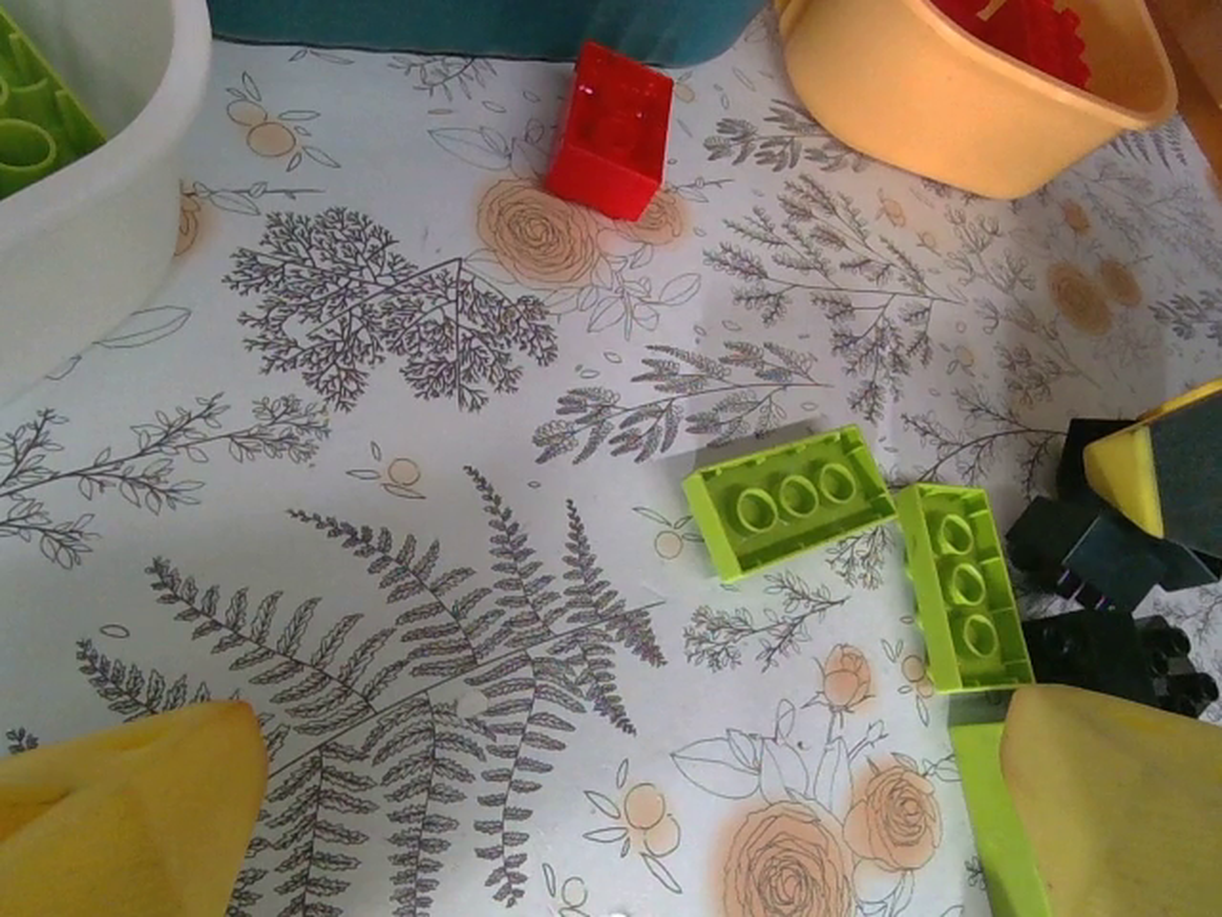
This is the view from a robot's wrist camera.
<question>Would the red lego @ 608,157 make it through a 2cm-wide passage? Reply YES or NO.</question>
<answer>NO.</answer>
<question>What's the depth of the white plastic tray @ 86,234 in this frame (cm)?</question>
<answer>12.1cm.</answer>
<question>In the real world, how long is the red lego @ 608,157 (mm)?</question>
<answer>51mm.</answer>
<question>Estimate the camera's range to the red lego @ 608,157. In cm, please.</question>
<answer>21.8cm.</answer>
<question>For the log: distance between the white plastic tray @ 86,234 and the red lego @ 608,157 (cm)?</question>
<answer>13.9cm.</answer>
